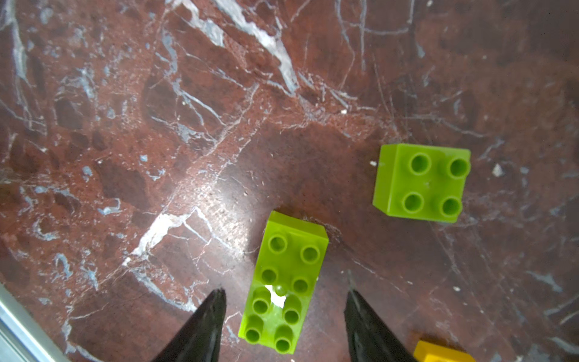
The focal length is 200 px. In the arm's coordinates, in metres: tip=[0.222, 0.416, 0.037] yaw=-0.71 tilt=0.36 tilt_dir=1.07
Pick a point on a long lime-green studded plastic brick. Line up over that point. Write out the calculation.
Long lime-green studded plastic brick: pixel (283, 288)
Spot straight below the gripper: (286, 285)
Offset right in the picture ≈ -0.002 m
Offset up in the picture ≈ -0.001 m
Picture right, in the arm's axes = (cos(yaw), sin(yaw)) = (cos(-0.71), sin(-0.71)) = (0.758, -0.652)
Picture up, in the arm's axes = (-sin(yaw), cos(yaw)) = (0.652, 0.758)
Move = offset right · picture right + offset up · picture up = -0.002 · (0.758, -0.652) + (-0.001) · (0.652, 0.758) = (-0.002, 0.001) m
Goal = tip + move = (0.222, 0.416) + (-0.002, 0.001) = (0.220, 0.417) m
Distance to move = √((-0.002)² + 0.001²) = 0.002 m
Lined up before the move (within 0.02 m)? 0.002 < 0.02, so yes
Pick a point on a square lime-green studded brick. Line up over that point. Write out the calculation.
Square lime-green studded brick: pixel (419, 183)
Spot straight below the gripper: (286, 285)
Offset right in the picture ≈ 0.061 m
Offset up in the picture ≈ 0.051 m
Picture right, in the arm's axes = (cos(yaw), sin(yaw)) = (cos(-0.71), sin(-0.71)) = (0.758, -0.652)
Picture up, in the arm's axes = (-sin(yaw), cos(yaw)) = (0.652, 0.758)
Move = offset right · picture right + offset up · picture up = 0.061 · (0.758, -0.652) + 0.051 · (0.652, 0.758) = (0.079, -0.001) m
Goal = tip + move = (0.222, 0.416) + (0.079, -0.001) = (0.301, 0.415) m
Distance to move = √(0.079² + (-0.001)²) = 0.079 m
Lined up before the move (within 0.02 m)? 0.079 ≥ 0.02, so no
